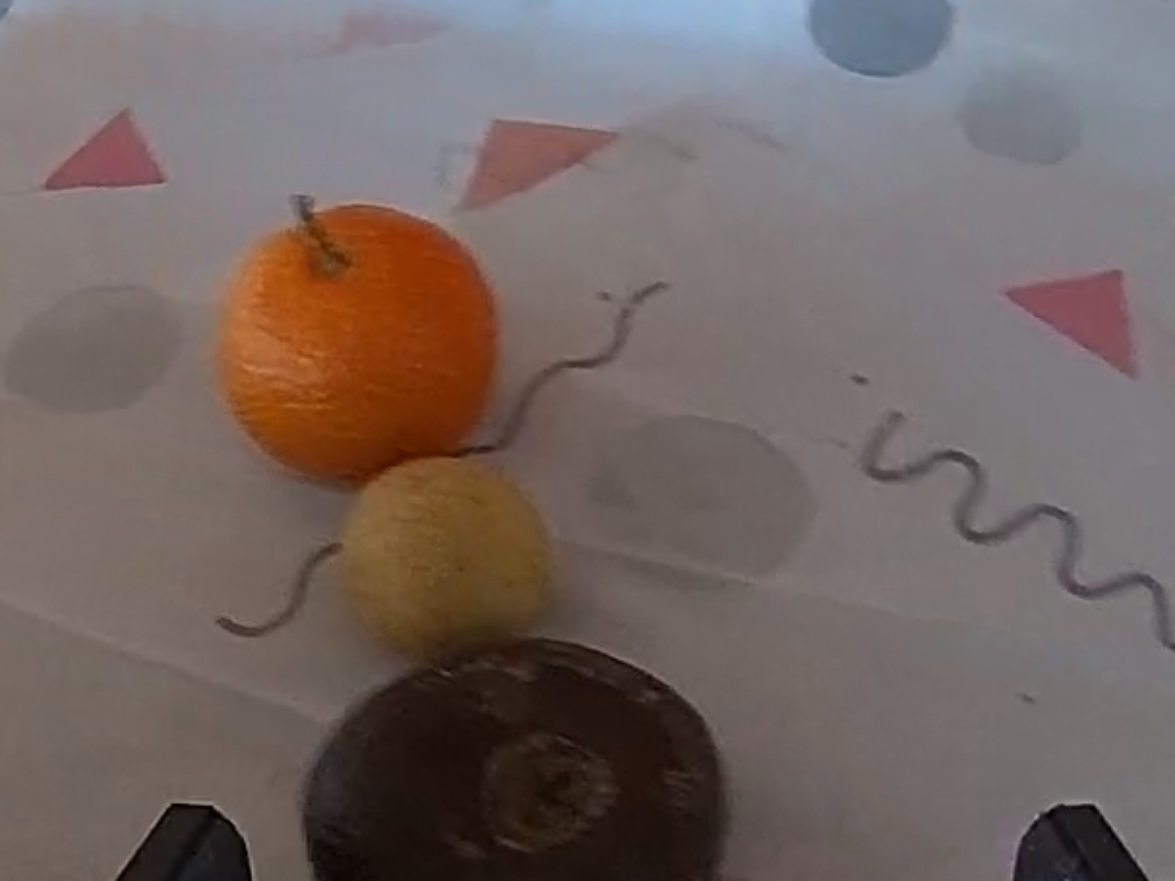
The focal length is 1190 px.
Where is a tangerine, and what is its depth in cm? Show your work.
Position in the image: (359, 322)
Edge pixels: (218, 327), (495, 361)
Size in the image = √((495 − 218)² + (361 − 327)²) = 279 px
Actual size ≈ 3.8 cm
Depth = focal length × actual size ÷ size in the image = 1190 × 3.8 ÷ 279 = 16.2 cm
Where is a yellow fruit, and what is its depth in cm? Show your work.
Position in the image: (444, 541)
Edge pixels: (346, 582), (542, 527)
Size in the image = √((542 − 346)² + (582 − 527)²) = 204 px
Actual size ≈ 2.5 cm
Depth = focal length × actual size ÷ size in the image = 1190 × 2.5 ÷ 204 = 14.6 cm
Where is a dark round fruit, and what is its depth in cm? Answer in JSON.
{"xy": [519, 820], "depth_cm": 11.6}
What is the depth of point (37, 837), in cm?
13.2
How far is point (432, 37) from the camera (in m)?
0.238
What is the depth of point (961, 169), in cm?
21.5
